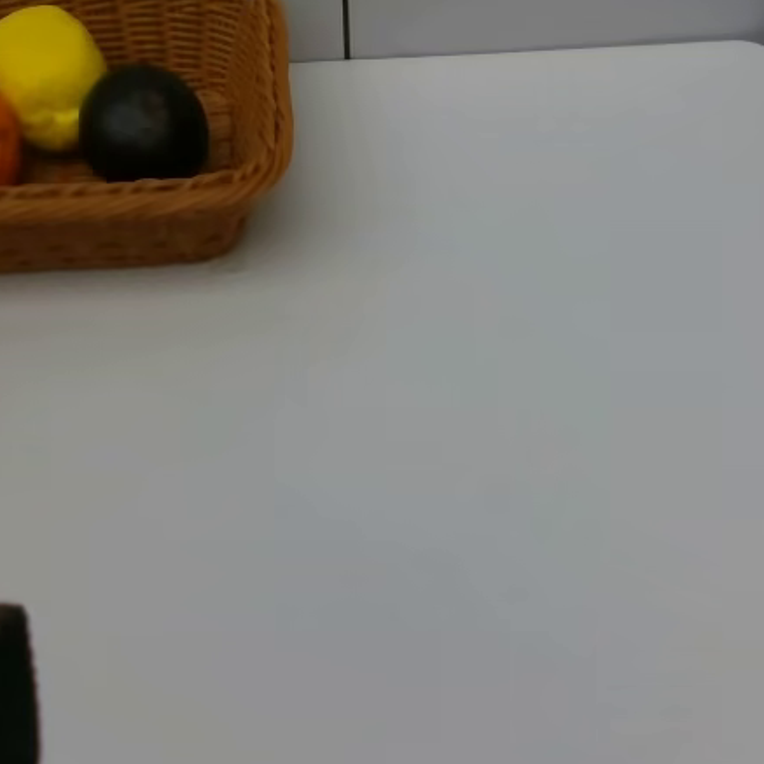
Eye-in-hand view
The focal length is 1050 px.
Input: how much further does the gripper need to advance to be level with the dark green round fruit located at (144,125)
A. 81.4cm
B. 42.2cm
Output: B
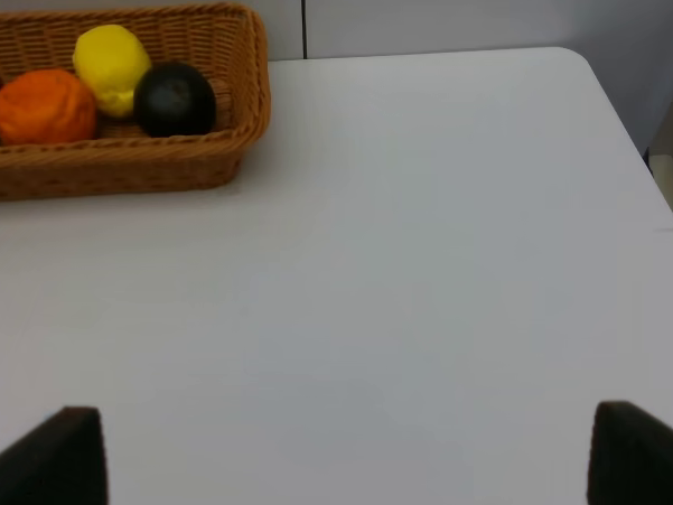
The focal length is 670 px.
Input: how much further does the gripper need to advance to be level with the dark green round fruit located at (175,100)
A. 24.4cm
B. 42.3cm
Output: B
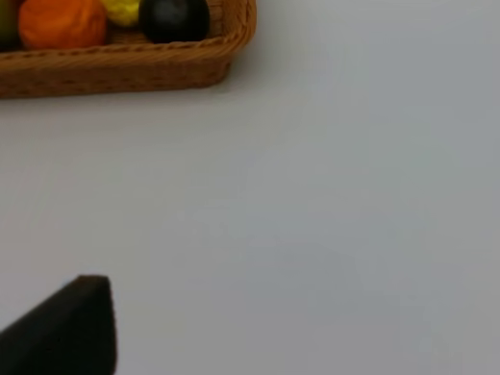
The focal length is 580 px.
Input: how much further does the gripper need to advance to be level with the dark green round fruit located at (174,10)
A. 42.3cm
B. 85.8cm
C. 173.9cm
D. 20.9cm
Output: A
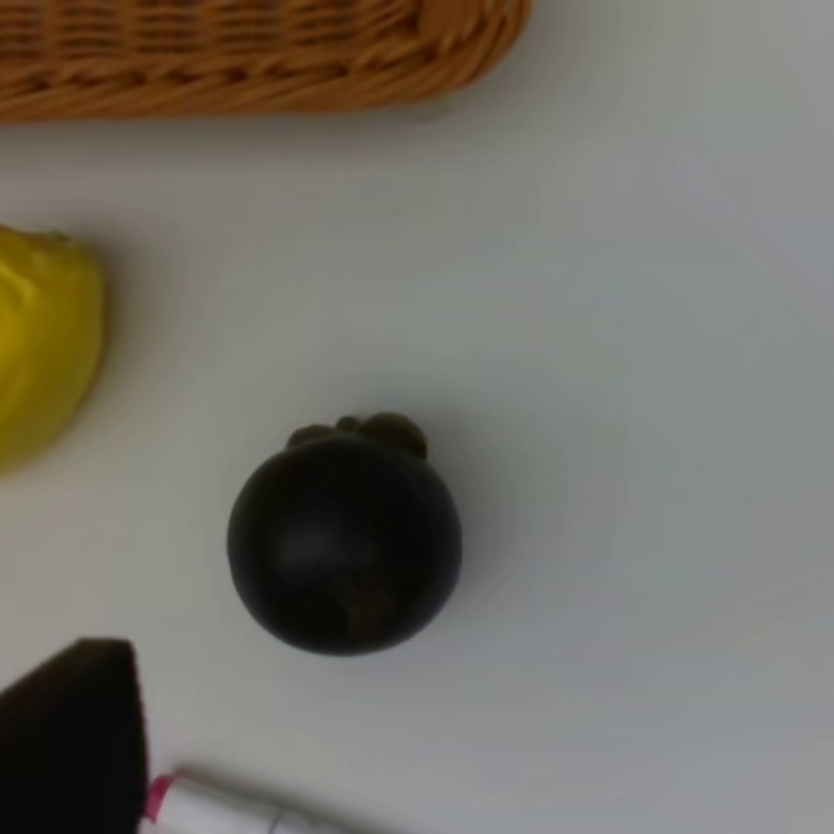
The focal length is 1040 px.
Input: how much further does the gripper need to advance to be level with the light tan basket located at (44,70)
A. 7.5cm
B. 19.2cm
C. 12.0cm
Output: B
